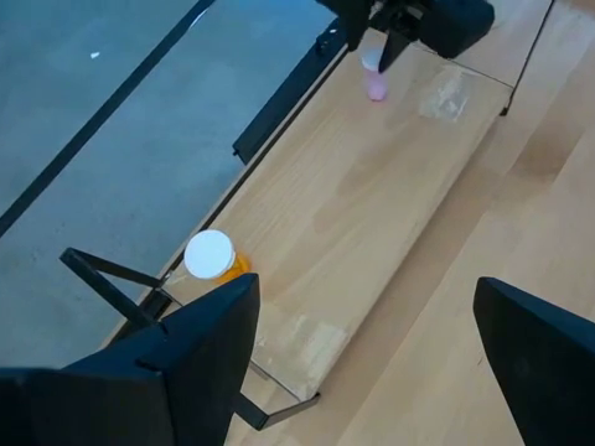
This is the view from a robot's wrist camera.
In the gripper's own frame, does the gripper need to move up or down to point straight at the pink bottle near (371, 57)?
Up.

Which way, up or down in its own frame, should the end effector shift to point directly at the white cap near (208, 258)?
Down.

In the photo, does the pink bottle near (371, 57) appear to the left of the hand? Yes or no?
No.

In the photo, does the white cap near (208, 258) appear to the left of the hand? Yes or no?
Yes.

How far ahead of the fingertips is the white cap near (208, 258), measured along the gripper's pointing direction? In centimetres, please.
Approx. 23.6 centimetres.

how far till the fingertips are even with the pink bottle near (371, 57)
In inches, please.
Approx. 14.9 inches.

